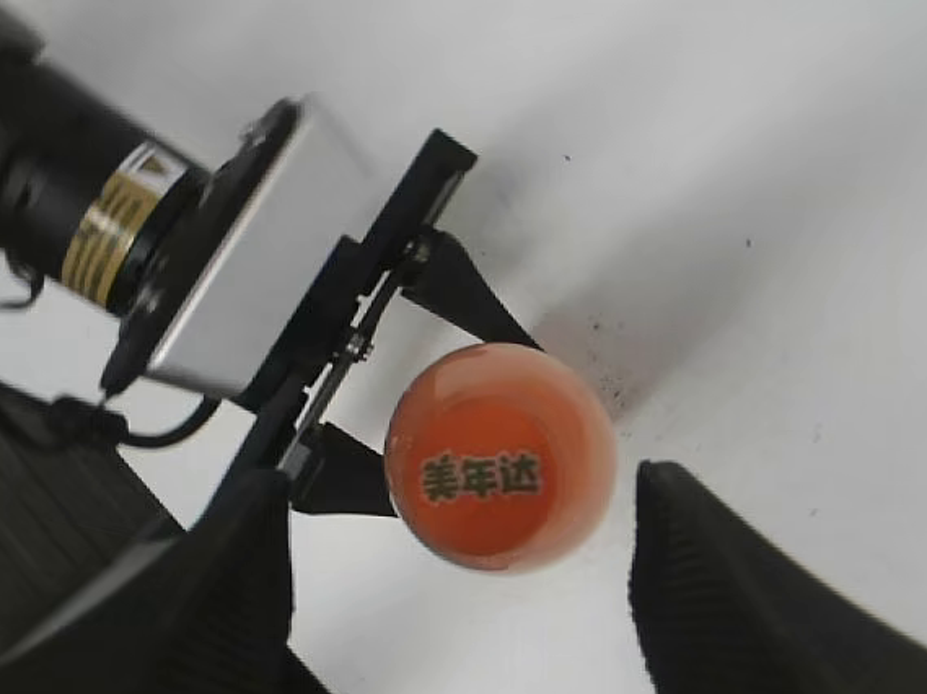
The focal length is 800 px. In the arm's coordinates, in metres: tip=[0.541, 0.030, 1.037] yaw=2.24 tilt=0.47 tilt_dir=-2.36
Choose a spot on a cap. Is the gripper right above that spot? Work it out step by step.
Cap: at (500, 458)
Going straight down, the gripper lands at: (471, 503)
Gap right in the picture ≈ 0.006 m
Gap up in the picture ≈ 0.008 m
Picture right, in the arm's axes = (cos(yaw), sin(yaw)) = (cos(2.24), sin(2.24)) = (-0.620, 0.784)
Picture up, in the arm's axes = (-sin(yaw), cos(yaw)) = (-0.784, -0.620)
Move = gap right · picture right + gap up · picture up = 0.006 · (-0.620, 0.784) + 0.008 · (-0.784, -0.620) = (-0.010, 0.000) m
New position = tip + move = (0.541, 0.030) + (-0.010, 0.000) = (0.531, 0.030) m
Length of the move = √((-0.010)² + 0.000²) = 0.010 m
Lined up (within 0.02 m)? 0.010 < 0.02, so yes
